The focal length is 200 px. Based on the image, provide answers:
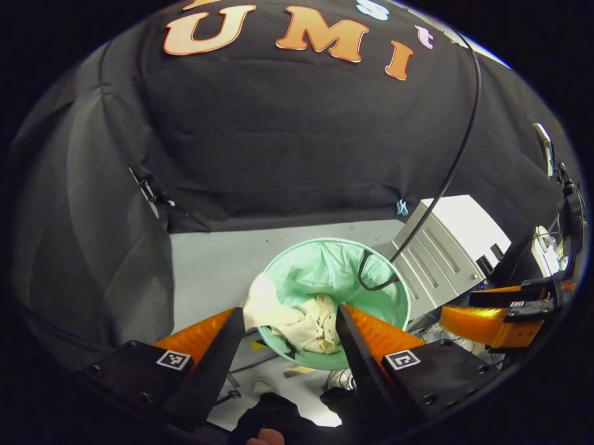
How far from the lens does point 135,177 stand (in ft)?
1.99

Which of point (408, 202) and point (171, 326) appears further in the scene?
point (408, 202)

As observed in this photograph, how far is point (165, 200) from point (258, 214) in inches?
20.46

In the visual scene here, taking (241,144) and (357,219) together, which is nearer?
(241,144)

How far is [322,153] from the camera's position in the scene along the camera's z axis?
32.74 inches

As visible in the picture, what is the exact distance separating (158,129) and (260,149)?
1.482 ft

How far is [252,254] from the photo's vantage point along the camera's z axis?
39.16 inches

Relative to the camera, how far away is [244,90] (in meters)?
0.54

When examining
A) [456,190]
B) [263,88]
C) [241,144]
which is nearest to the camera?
[263,88]

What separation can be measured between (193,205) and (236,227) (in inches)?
11.26

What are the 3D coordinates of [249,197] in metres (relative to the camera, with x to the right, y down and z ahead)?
(-0.241, -0.144, 0.971)

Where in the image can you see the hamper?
[392,290]

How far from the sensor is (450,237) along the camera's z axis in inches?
19.54

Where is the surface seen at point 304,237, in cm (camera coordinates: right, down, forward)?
(4.5, 9.6, 114.3)

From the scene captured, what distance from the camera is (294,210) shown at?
1112 mm

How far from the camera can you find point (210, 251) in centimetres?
97.3

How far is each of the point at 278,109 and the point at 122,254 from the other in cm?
81.4

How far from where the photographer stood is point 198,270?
34.80 inches
